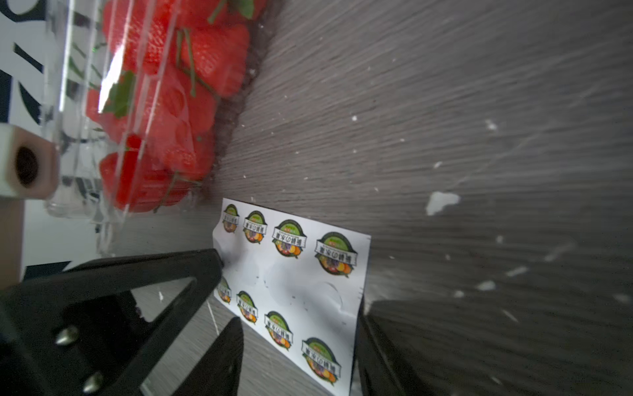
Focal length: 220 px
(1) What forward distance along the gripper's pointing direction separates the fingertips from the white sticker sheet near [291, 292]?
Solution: 0.9 inches
